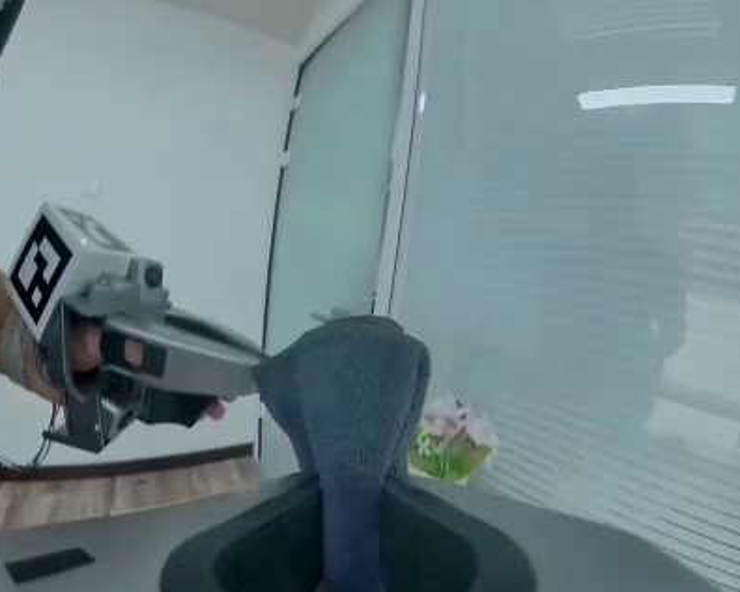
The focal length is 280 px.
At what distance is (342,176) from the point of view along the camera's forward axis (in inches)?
37.36

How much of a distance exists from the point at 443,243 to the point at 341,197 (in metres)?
0.470

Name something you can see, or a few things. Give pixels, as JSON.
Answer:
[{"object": "cloth", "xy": [355, 409]}]

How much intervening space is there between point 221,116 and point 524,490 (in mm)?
1793

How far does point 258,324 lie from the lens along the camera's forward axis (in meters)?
1.437

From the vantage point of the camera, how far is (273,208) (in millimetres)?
1418

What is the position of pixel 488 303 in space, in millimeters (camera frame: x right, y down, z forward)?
(234, 12, 539)

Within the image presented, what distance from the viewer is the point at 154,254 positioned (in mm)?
1098

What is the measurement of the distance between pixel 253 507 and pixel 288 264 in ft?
4.144

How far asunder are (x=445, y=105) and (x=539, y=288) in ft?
1.644

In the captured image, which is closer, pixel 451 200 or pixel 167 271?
pixel 451 200

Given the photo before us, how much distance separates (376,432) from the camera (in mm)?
81

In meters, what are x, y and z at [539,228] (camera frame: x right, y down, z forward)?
(0.304, -0.126, 0.471)

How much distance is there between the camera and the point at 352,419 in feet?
0.270

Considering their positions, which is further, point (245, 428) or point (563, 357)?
point (245, 428)

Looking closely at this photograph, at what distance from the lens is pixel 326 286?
0.986m

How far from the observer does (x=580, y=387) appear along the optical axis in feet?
1.287

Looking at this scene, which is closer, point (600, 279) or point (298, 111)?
point (600, 279)
